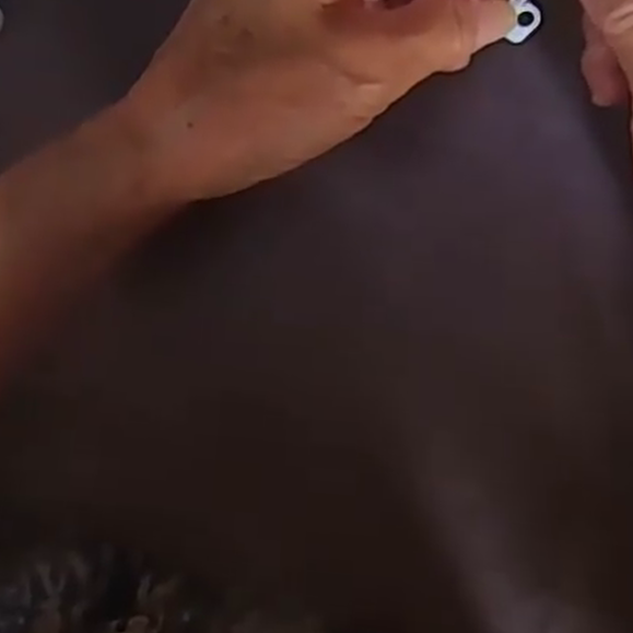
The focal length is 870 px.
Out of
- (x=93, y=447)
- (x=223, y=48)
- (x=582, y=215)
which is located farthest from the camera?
(x=93, y=447)

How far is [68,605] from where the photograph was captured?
330 millimetres

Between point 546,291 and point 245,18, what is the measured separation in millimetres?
150

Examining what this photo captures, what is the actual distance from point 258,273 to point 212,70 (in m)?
0.103

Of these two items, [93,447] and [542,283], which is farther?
[93,447]

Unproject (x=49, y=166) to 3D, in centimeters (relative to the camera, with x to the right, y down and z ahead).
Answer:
(-7.3, -4.1, 22.9)

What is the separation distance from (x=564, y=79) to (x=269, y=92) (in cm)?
12.2

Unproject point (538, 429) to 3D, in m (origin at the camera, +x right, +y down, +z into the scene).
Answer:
(0.075, 0.037, 0.314)

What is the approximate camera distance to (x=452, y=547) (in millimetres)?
317

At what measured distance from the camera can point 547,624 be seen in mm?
320

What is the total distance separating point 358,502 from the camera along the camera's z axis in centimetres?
32.4

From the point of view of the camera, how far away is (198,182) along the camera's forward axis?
0.232m

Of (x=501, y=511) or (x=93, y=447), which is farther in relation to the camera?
(x=93, y=447)

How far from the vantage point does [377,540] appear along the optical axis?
1.061 ft

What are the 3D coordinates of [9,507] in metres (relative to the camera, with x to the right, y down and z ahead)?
(-0.126, 0.078, 0.361)

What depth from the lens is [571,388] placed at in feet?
1.022

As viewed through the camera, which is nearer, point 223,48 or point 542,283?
point 223,48

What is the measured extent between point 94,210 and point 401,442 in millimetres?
144

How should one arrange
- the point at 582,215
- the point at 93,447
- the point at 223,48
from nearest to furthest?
the point at 223,48 < the point at 582,215 < the point at 93,447

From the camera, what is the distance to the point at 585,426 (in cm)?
31.1

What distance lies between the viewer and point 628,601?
0.313 meters

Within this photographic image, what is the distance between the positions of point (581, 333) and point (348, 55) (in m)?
0.141

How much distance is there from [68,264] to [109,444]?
0.126 meters
